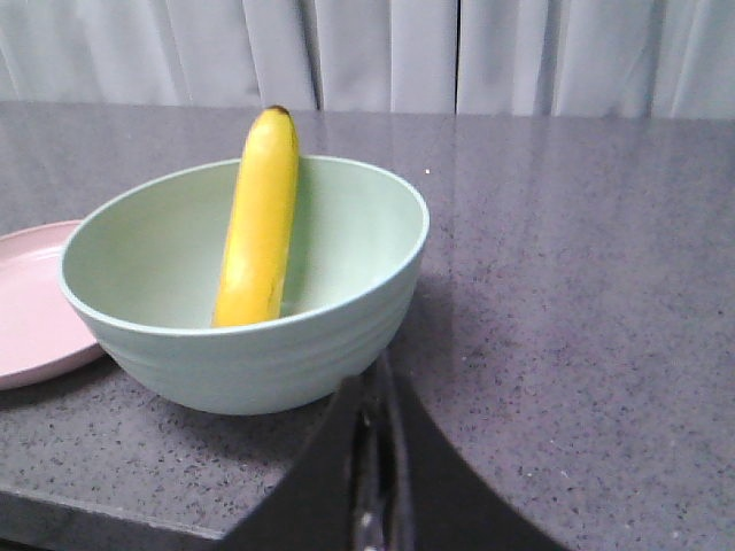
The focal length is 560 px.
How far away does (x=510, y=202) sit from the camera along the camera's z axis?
1.770 feet

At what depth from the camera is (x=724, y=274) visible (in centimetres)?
41.8

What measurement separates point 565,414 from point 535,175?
337 millimetres

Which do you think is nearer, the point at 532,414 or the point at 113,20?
the point at 532,414

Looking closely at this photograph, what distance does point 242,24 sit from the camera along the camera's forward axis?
77.8 cm

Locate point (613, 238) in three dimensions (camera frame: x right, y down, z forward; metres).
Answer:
(0.207, -0.020, 0.472)

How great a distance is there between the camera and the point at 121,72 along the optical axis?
86.8cm

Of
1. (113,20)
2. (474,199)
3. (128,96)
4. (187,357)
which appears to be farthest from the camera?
(128,96)

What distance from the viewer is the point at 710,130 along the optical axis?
668 mm

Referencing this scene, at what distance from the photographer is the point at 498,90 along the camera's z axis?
74.6 centimetres

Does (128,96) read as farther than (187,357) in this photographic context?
Yes

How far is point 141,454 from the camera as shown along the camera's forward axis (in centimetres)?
30.4

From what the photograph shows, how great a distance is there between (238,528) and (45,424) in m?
0.316

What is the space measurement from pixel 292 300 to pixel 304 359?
14.0 cm

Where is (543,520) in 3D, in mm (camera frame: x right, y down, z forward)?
(82, 117, 259)

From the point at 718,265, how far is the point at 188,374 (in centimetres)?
38.9

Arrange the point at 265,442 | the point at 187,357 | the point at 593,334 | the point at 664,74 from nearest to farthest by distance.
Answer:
the point at 187,357, the point at 265,442, the point at 593,334, the point at 664,74

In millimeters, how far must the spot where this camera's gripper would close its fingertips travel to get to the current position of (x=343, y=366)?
169

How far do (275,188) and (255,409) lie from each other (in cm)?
13.9

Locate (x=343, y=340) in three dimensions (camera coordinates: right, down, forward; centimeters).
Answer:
(-0.9, 3.6, 26.4)

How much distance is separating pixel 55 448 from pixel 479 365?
0.245 meters

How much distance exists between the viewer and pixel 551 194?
1.802 feet

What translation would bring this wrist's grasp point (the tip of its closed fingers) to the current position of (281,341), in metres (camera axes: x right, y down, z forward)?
(-0.038, 0.002, 0.128)

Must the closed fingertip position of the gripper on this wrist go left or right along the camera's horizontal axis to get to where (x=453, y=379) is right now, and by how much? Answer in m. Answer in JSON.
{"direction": "right", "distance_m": 0.050}

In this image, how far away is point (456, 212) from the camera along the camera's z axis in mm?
527

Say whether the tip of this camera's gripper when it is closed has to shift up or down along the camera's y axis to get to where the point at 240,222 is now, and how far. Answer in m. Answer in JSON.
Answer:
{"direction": "up", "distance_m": 0.057}

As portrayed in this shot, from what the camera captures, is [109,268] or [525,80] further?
[525,80]
